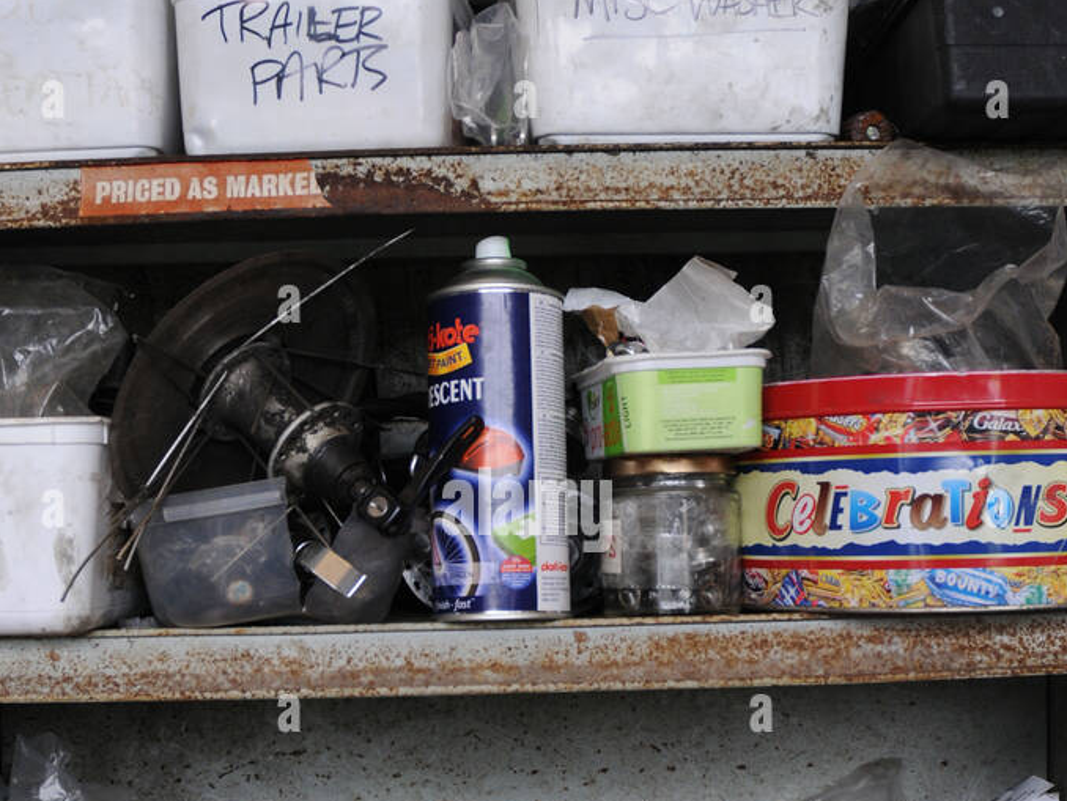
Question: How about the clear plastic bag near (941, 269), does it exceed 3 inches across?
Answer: yep

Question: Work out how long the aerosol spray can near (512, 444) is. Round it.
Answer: 7 inches

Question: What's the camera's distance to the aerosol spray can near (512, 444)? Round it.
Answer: 29 inches

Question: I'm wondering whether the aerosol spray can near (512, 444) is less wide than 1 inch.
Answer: nope

